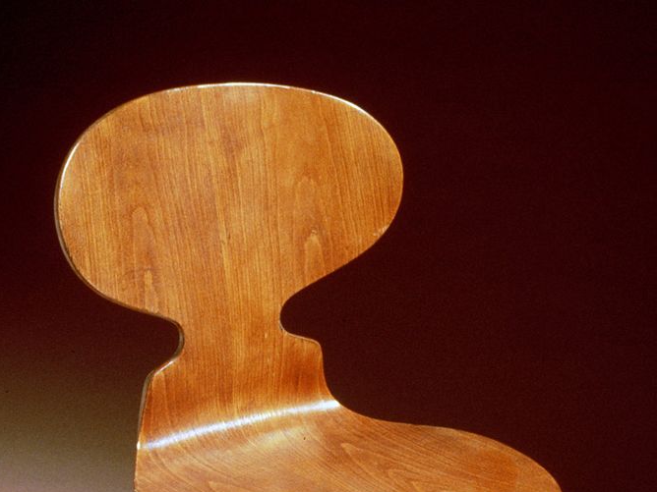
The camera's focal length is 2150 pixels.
- I'd like the distance from the camera to the chair backrest. Answer in cm.
- 227 centimetres
- Depth estimate for the plywood chair shell, please. Answer in cm.
- 232 centimetres
- How far off is the surface at x=223, y=380 from the plywood chair shell near x=253, y=379, in cm?
- 4 centimetres
- Report the point-to-point distance between the surface at x=209, y=240 and the chair backrest near x=227, y=227. Answer in cm.
- 3 centimetres
- How far off is the surface at x=249, y=186 from whoever took this picture, in cm?
- 228 centimetres
- Depth reading at the surface at x=352, y=134, in cm?
- 232 centimetres
- distance camera the surface at x=209, y=240
Answer in cm.
- 226 centimetres
